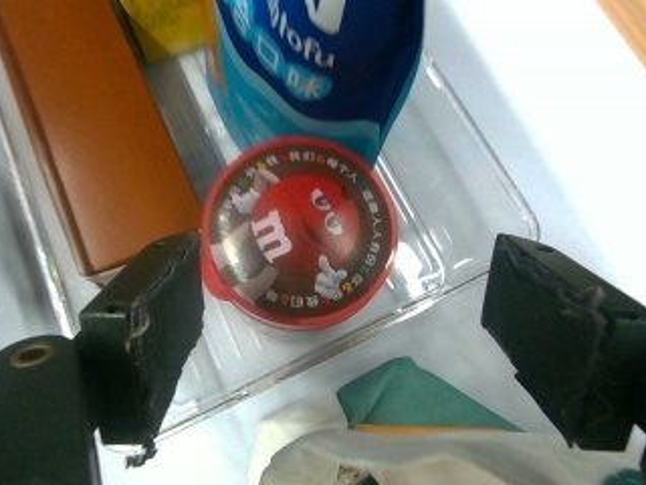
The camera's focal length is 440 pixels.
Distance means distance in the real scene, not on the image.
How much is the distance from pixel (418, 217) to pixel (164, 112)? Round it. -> 0.15 m
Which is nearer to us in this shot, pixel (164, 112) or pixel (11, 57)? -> pixel (11, 57)
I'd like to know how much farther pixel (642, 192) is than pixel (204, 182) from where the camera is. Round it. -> 0.04 m
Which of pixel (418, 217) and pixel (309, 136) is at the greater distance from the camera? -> pixel (418, 217)
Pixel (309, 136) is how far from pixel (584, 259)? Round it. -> 0.18 m
